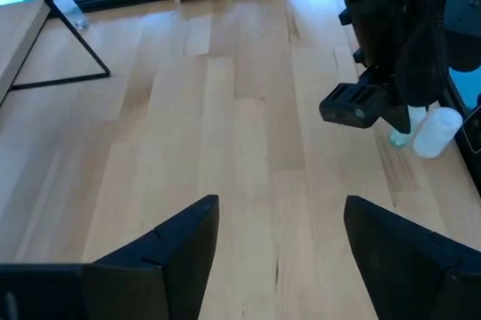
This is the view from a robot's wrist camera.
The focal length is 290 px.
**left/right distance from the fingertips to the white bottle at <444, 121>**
Right: 19.0cm

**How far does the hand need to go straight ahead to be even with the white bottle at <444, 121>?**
20.6cm

